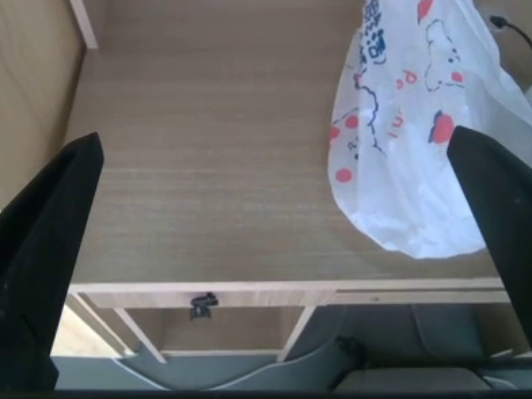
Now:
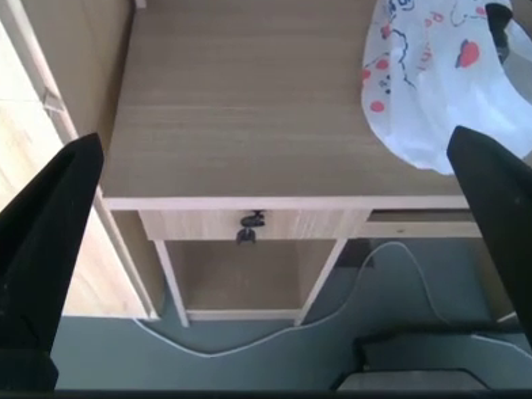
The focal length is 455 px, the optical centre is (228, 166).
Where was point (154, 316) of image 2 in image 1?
[128, 353]
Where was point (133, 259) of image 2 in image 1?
[94, 313]
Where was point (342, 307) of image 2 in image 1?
[327, 341]
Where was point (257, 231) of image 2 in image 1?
[212, 306]
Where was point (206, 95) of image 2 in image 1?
[156, 155]
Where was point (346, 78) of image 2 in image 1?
[314, 131]
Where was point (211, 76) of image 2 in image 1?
[163, 132]
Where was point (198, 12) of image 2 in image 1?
[155, 53]
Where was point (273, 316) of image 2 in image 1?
[254, 352]
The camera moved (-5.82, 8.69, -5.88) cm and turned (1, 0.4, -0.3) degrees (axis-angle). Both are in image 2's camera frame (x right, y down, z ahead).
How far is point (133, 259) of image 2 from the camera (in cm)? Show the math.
In image 1: (94, 313)
Lens distortion: small
With the camera's turn undone = (94, 313) rotated by (-1, -0.4, 0.3) degrees = (89, 321)
Disparity in y = 321 - 259 = 62 px
Pixels from centre = 321 - 166 = 155 px
Depth = (focal length × move down - pixels from centre × move ahead) / disparity = (455 × 8.69 - 155 × (-5.88)) / 62 = (3953.95 - (-911.4)) / 62 = 4865.35 / 62 = 78.5 cm
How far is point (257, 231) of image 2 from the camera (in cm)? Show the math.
In image 1: (212, 306)
Lens distortion: small
With the camera's turn undone = (212, 306) rotated by (-1, -0.4, 0.3) degrees = (208, 315)
Disparity in y = 315 - 231 = 84 px
Pixels from centre = 315 - 166 = 149 px
Depth = (focal length × move down - pixels from centre × move ahead) / disparity = (455 × 8.69 - 149 × (-5.88)) / 84 = (3953.95 - (-876.12)) / 84 = 4830.07 / 84 = 57.5 cm
